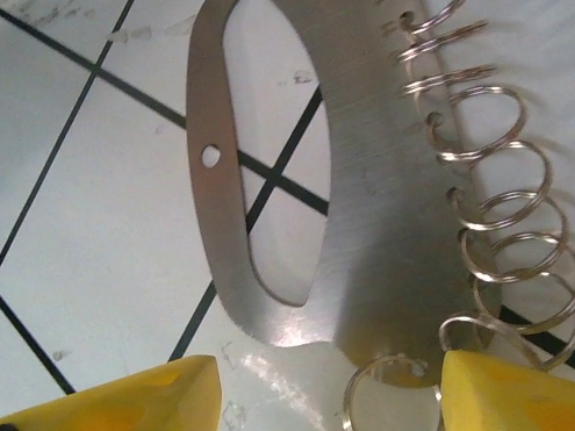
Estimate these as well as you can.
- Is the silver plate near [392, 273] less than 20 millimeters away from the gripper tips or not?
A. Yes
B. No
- B. No
